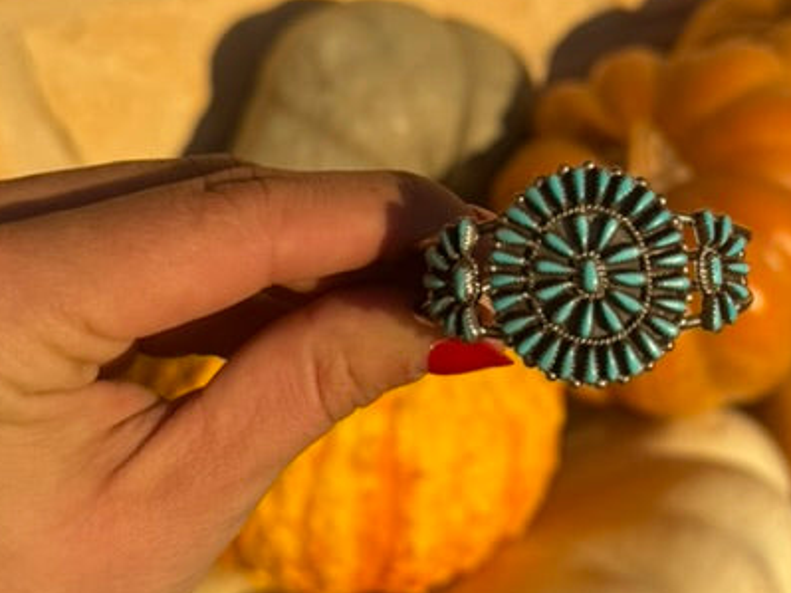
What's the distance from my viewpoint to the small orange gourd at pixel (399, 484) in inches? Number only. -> 25.6
